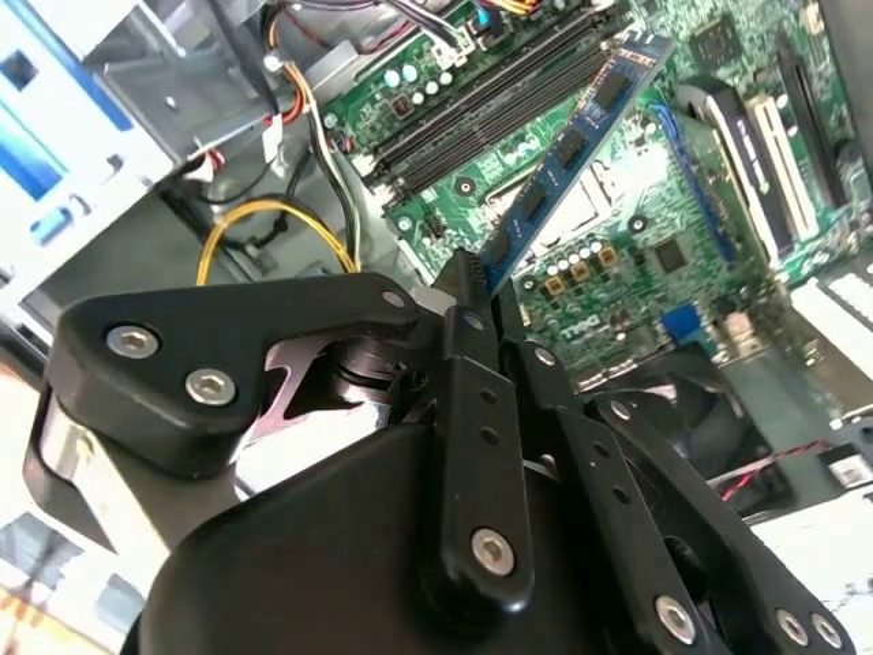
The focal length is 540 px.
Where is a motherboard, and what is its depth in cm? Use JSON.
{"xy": [723, 194], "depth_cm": 26.2}
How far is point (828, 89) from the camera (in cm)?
27.7
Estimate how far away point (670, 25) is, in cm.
26.9
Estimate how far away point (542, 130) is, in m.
0.297
